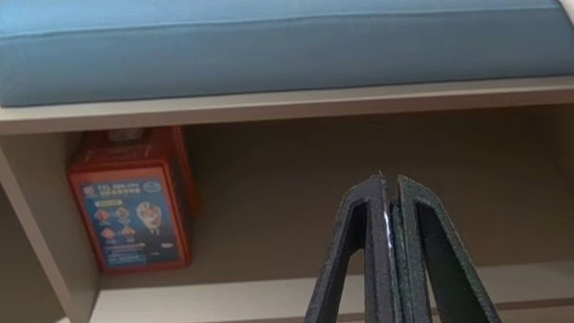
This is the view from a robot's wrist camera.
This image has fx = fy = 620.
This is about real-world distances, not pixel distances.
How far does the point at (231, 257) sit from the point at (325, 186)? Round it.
8 in
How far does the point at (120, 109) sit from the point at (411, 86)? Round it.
12 in
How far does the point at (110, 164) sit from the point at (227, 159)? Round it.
12 in
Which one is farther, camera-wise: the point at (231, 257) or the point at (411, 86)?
the point at (231, 257)
